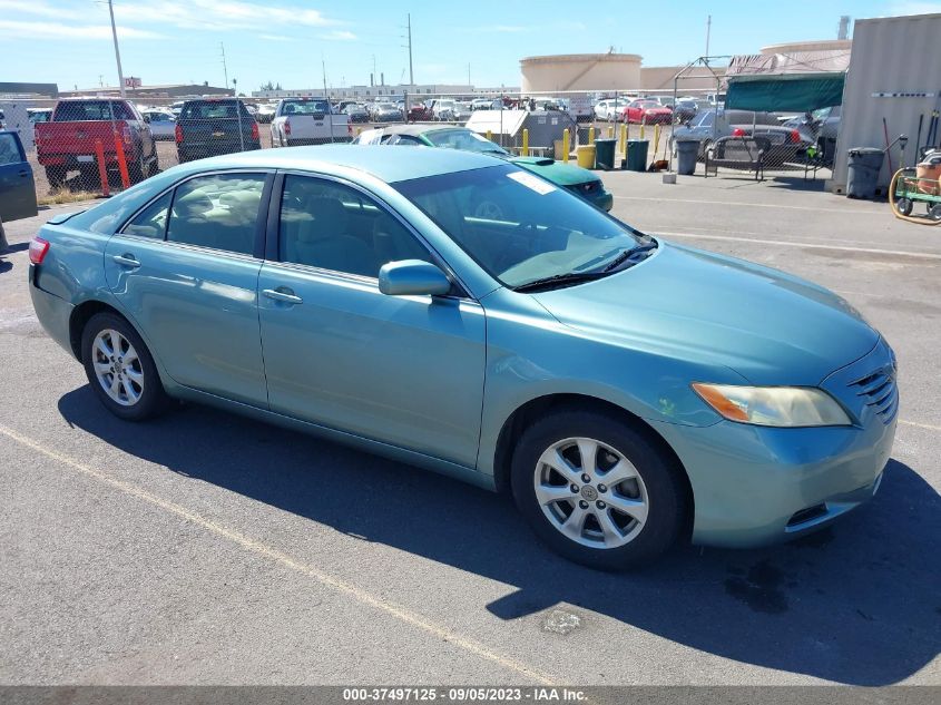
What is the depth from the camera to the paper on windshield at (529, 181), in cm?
432.4
